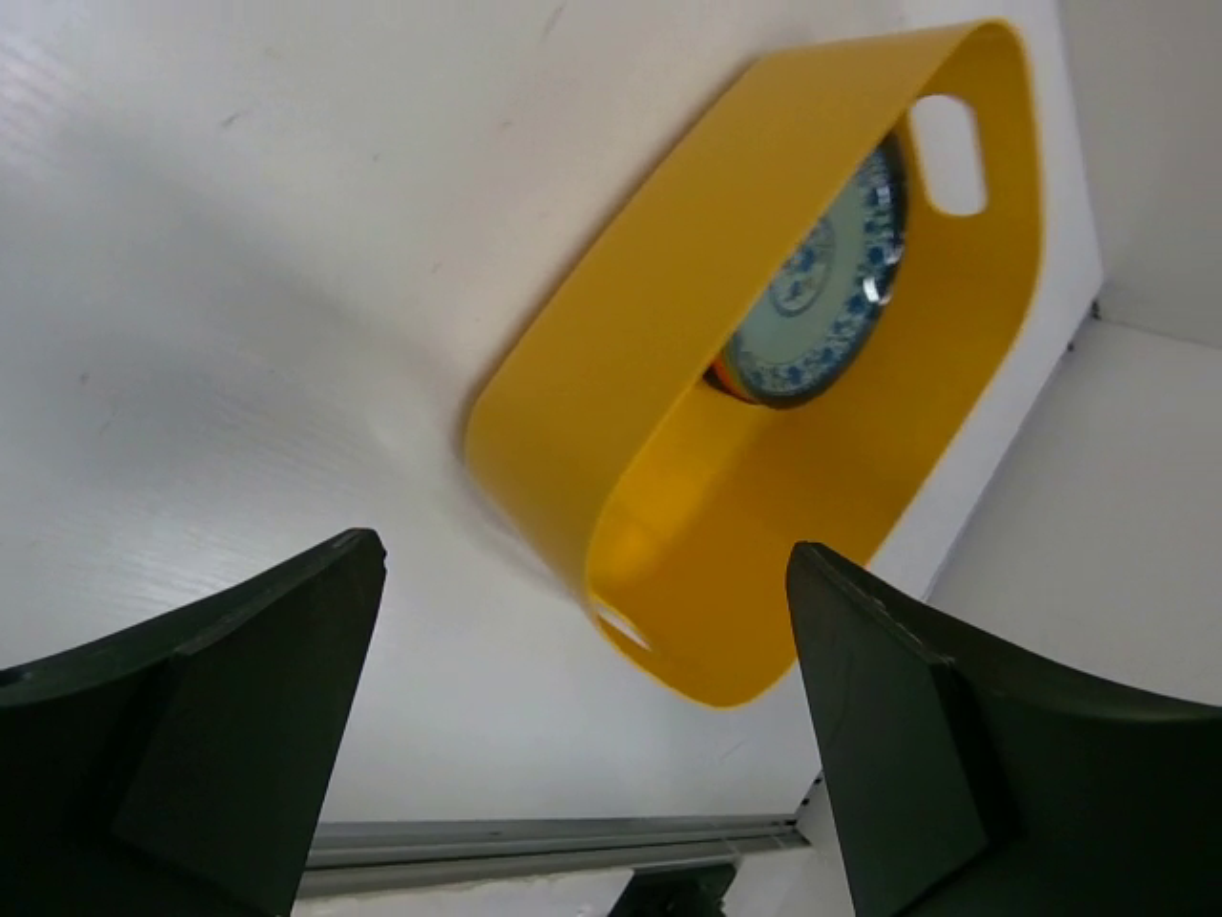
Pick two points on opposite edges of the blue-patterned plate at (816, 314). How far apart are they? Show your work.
Real size ~ 14.3 cm
Opposite edges: (754, 400), (904, 192)
Size in the image = sqrt((904 - 754)**2 + (400 - 192)**2) = 256 px
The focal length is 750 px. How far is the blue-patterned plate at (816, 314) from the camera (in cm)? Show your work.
Depth = focal length * real size / size in the image = 750 * 14.3 / 256 = 41.9 cm
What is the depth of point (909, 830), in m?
0.088
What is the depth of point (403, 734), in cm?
39.9
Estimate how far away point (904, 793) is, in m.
0.090
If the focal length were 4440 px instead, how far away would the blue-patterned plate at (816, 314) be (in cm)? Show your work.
Depth = focal length * real size / size in the image = 4440 * 14.3 / 256 = 248.0 cm
